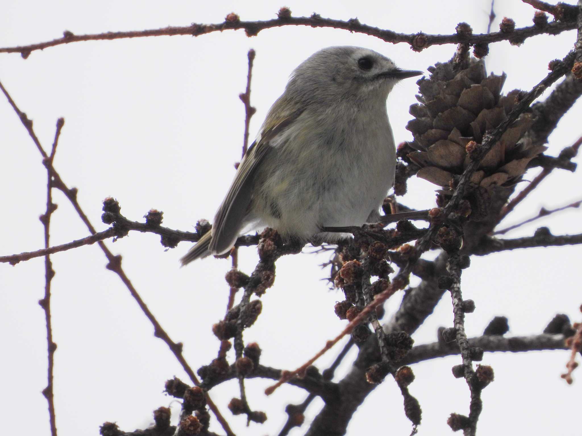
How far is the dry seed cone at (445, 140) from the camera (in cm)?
237.3
